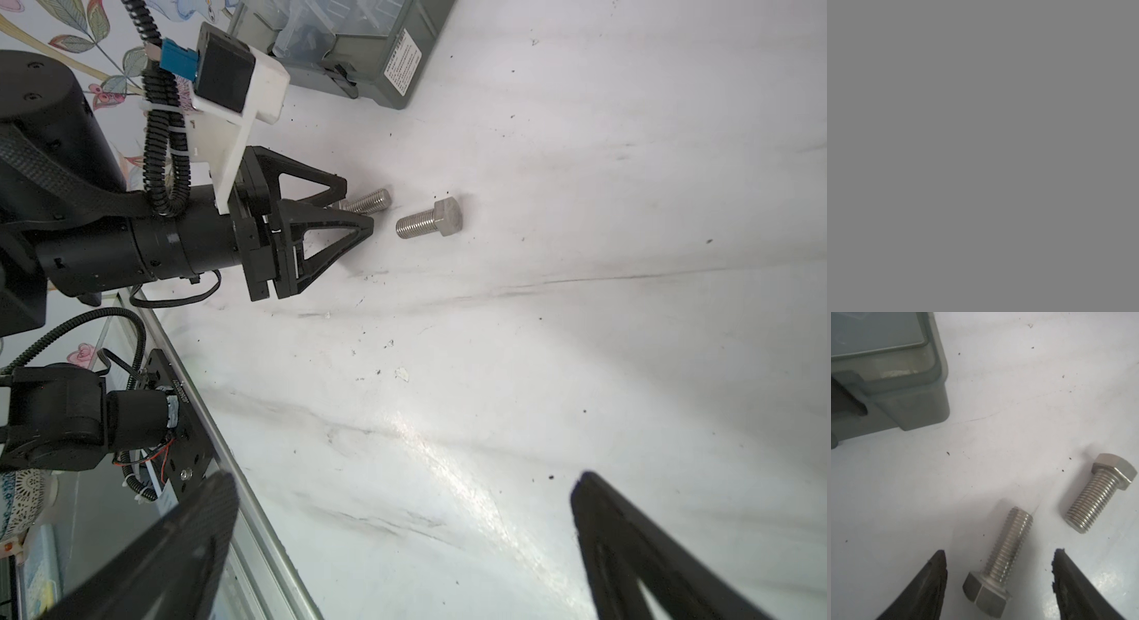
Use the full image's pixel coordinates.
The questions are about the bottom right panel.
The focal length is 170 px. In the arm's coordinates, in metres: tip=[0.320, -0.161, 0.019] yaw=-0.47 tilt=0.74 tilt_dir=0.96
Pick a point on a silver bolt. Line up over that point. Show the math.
Silver bolt: pixel (1008, 546)
Spot straight below the gripper: (999, 561)
Error right in the image ≈ 0.005 m
Error up in the image ≈ 0.008 m
Image right, in the arm's axes = (cos(yaw), sin(yaw)) = (cos(-0.47), sin(-0.47)) = (0.892, -0.453)
Image up, in the arm's axes = (-sin(yaw), cos(yaw)) = (0.453, 0.892)
Move = error right * image right + error up * image up = 0.005 * (0.892, -0.453) + 0.008 * (0.453, 0.892) = (0.008, 0.005) m
Target = tip + move = (0.320, -0.161) + (0.008, 0.005) = (0.328, -0.156) m
Length of the move = sqrt(0.008^2 + 0.005^2) = 0.009 m
Lined up to begin with (within 0.02 m)? 0.009 < 0.02, so yes
